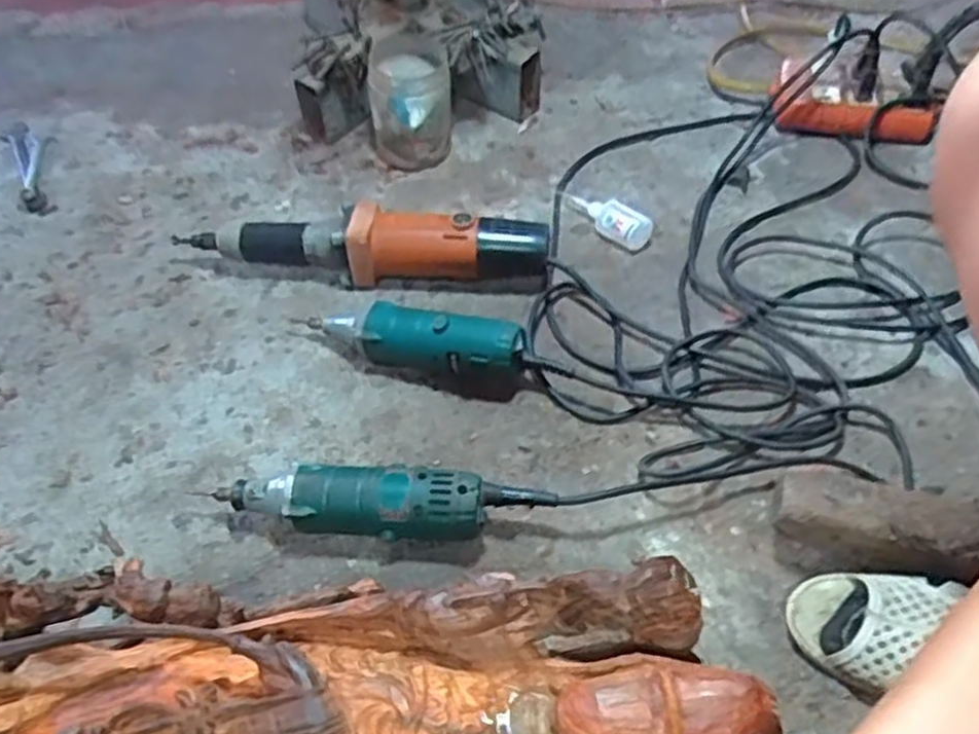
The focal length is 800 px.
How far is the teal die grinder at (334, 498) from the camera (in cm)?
61.5
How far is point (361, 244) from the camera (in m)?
0.780
